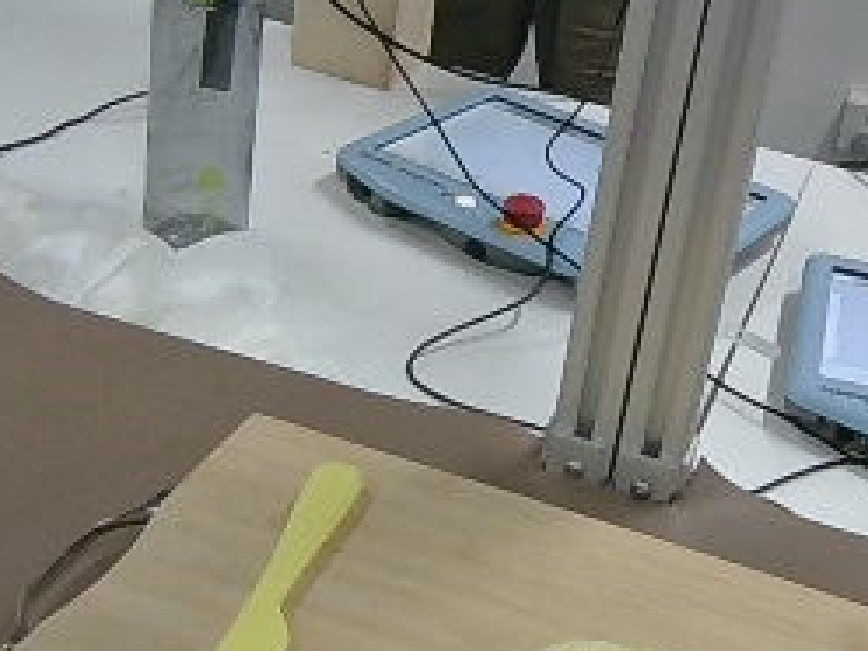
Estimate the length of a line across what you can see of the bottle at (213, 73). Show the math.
Actual size ≈ 6.5 cm
Edges: (152, 71), (257, 75)
Size in pixels = sqrt((257 - 152)^2 + (75 - 71)^2) = 105 px
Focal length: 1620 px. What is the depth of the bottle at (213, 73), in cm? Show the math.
Depth = focal length * actual size / size in pixels = 1620 * 6.5 / 105 = 100.3 cm
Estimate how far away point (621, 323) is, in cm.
70.7
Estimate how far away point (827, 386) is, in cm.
102.6
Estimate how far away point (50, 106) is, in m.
1.257
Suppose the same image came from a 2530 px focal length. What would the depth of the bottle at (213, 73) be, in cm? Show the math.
Depth = focal length * actual size / size in pixels = 2530 * 6.5 / 105 = 156.6 cm
